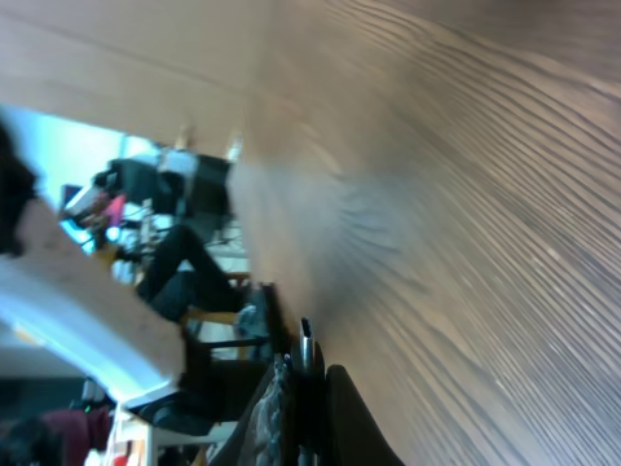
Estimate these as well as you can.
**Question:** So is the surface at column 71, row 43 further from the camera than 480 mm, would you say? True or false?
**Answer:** True.

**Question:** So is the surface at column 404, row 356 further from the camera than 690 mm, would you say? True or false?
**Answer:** False.

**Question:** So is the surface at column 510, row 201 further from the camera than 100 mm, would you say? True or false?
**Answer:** True.

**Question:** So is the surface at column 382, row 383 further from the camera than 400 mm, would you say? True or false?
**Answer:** False.

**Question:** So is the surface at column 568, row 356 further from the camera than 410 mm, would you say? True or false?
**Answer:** False.

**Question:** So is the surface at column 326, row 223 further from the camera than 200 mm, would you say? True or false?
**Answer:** True.

